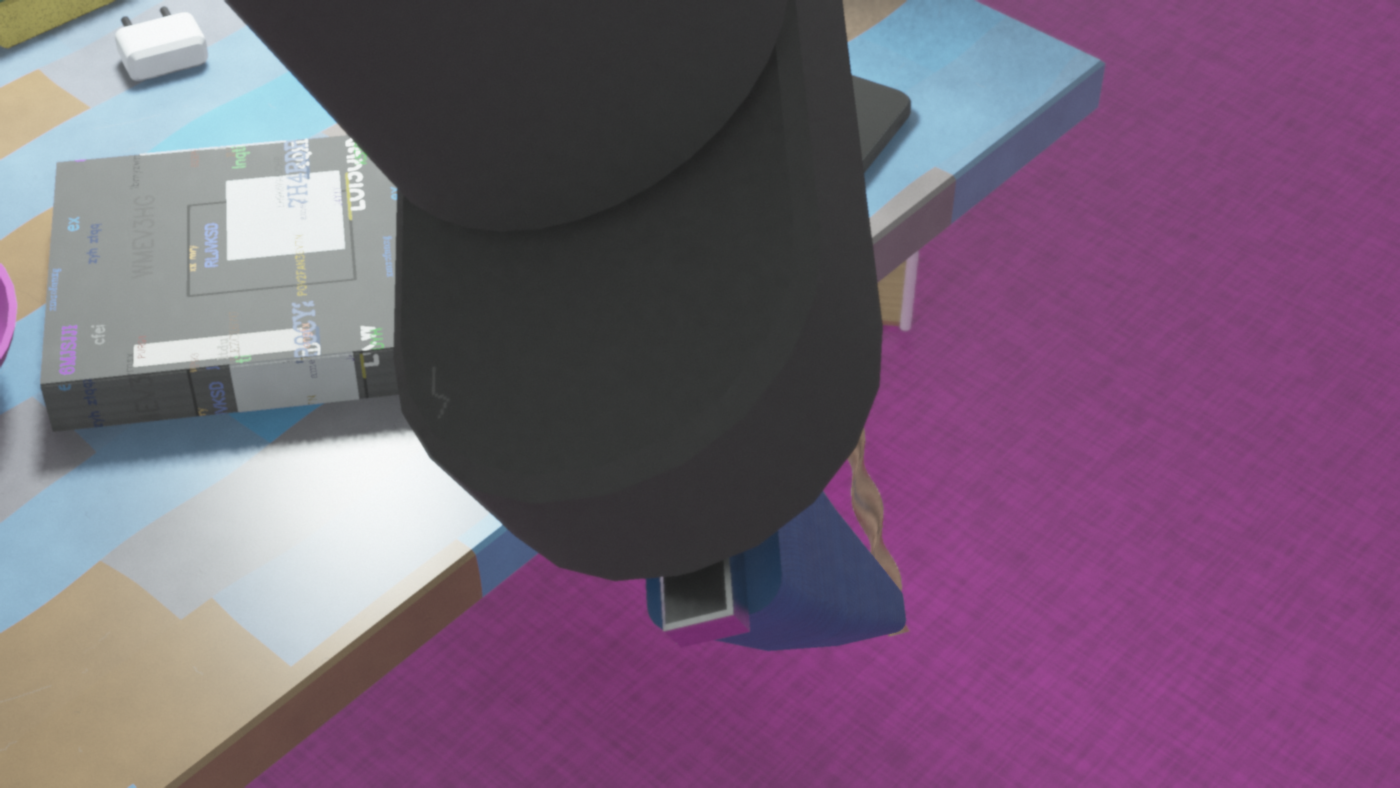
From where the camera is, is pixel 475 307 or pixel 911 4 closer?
pixel 475 307

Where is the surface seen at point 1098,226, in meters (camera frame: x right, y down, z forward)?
(0.446, -0.187, 2.413)

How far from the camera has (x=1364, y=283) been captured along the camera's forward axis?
234.9 centimetres

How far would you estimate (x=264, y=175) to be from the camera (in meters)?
0.922

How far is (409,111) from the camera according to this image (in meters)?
0.223

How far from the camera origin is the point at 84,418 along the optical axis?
0.844 meters

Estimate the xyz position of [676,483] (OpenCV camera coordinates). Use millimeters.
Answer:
(-2, 9, 226)

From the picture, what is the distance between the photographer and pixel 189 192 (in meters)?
0.913

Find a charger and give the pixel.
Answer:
(161,45)

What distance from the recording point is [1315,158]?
2.505 meters

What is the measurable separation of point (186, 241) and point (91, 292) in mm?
46

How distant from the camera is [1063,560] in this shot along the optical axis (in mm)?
2058

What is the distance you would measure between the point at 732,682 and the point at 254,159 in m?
1.104

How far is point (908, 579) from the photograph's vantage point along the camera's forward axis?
203.9 cm

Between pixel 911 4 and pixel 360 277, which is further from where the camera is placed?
pixel 911 4

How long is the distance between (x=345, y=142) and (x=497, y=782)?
1.032m

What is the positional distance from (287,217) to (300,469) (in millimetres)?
125

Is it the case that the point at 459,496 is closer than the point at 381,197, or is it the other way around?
the point at 459,496
